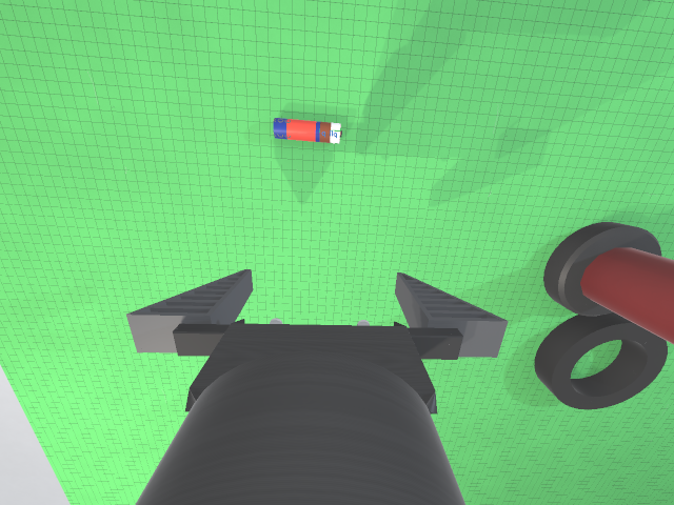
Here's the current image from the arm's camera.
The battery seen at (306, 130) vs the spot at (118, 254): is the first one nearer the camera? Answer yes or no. yes
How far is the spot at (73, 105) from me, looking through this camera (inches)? Maybe 7.4 in.
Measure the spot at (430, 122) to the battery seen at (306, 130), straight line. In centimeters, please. It comes to 9.8 cm.
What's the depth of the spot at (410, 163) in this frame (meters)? Estimated at 0.208 m.
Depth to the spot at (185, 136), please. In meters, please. That's 0.197 m.
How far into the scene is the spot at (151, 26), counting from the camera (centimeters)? About 17.4 cm from the camera.
